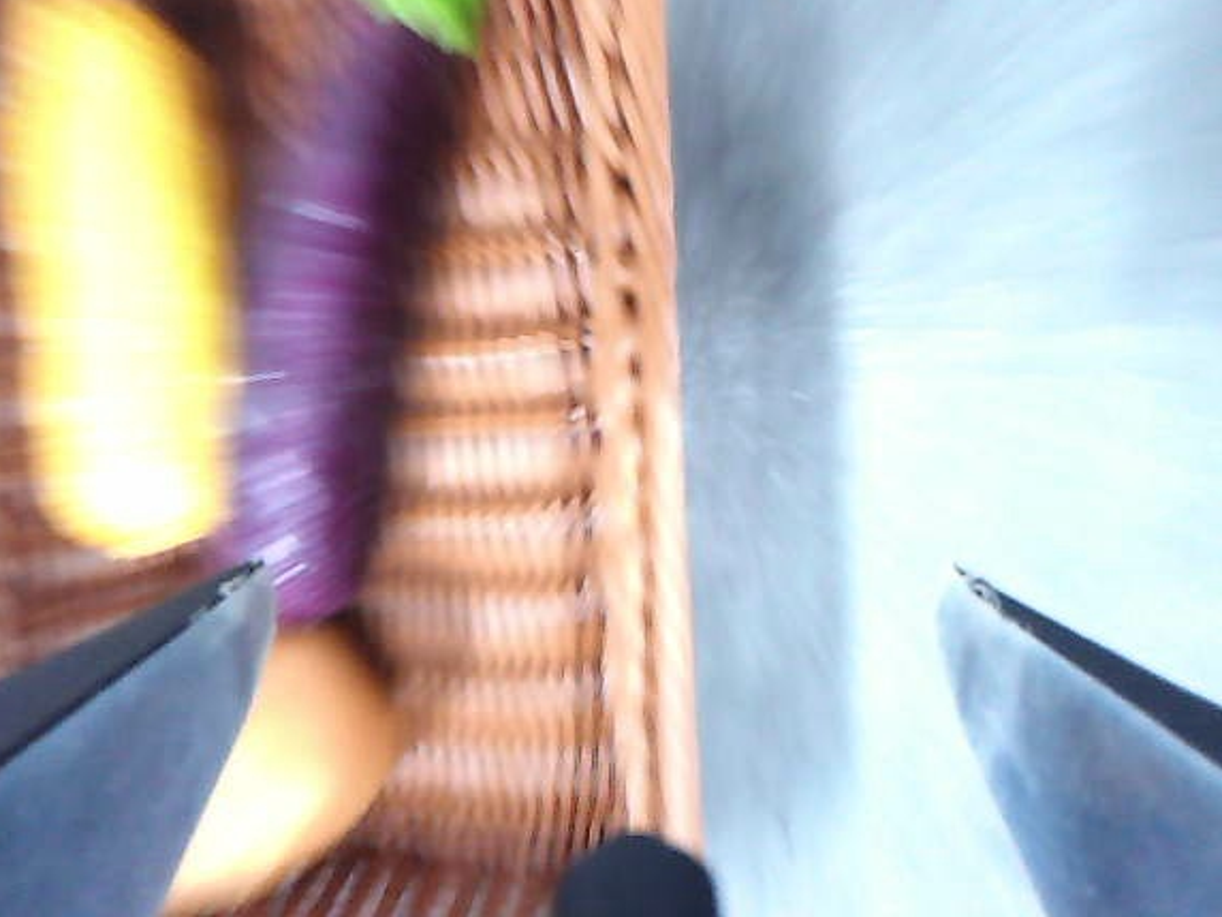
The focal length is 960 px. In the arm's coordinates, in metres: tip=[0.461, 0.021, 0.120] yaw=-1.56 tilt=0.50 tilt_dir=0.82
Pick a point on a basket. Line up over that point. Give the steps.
Basket: pixel (530, 597)
Going straight down, the gripper lands at: (781, 496)
Offset right in the image ≈ -0.061 m
Offset up in the image ≈ -0.027 m
Image right, in the arm's axes = (cos(yaw), sin(yaw)) = (cos(-1.56), sin(-1.56)) = (0.011, -1.000)
Image up, in the arm's axes = (-sin(yaw), cos(yaw)) = (1.000, 0.011)
Move = offset right · image right + offset up · image up = -0.061 · (0.011, -1.000) + (-0.027) · (1.000, 0.011) = (-0.028, 0.061) m
Target = tip + move = (0.461, 0.021) + (-0.028, 0.061) = (0.433, 0.082) m
Distance to move = √((-0.028)² + 0.061²) = 0.067 m
Lined up already (within 0.02 m)? 0.067 ≥ 0.02, so no
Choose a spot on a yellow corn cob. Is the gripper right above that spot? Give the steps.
Yellow corn cob: pixel (112, 167)
Going straight down, the gripper lands at: (781, 496)
Offset right in the image ≈ -0.140 m
Offset up in the image ≈ 0.075 m
Image right, in the arm's axes = (cos(yaw), sin(yaw)) = (cos(-1.56), sin(-1.56)) = (0.011, -1.000)
Image up, in the arm's axes = (-sin(yaw), cos(yaw)) = (1.000, 0.011)
Move = offset right · image right + offset up · image up = -0.140 · (0.011, -1.000) + 0.075 · (1.000, 0.011) = (0.073, 0.141) m
Target = tip + move = (0.461, 0.021) + (0.073, 0.141) = (0.534, 0.162) m
Distance to move = √(0.073² + 0.141²) = 0.159 m
Lined up (within 0.02 m)? 0.159 ≥ 0.02, so no
